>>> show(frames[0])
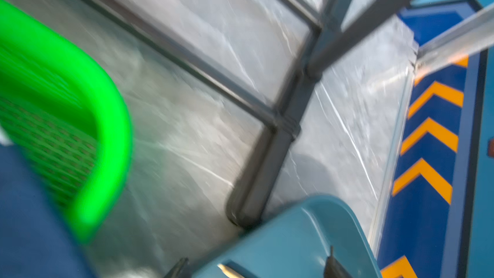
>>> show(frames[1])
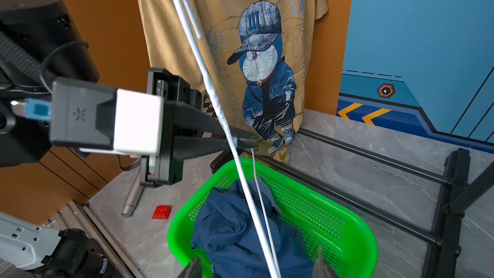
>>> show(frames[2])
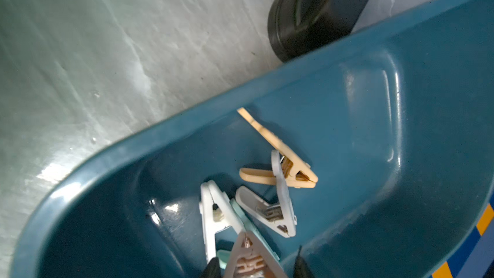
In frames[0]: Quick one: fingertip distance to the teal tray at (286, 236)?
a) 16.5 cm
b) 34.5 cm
a)
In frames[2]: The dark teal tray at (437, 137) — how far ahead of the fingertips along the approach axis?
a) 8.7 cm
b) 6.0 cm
a)
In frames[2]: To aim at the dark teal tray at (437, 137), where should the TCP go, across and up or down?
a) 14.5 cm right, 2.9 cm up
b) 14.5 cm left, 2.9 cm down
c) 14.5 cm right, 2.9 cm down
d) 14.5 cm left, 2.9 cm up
a)
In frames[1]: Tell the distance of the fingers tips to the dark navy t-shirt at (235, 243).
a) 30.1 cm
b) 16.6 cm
a)
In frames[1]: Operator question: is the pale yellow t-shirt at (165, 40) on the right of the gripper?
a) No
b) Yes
a)
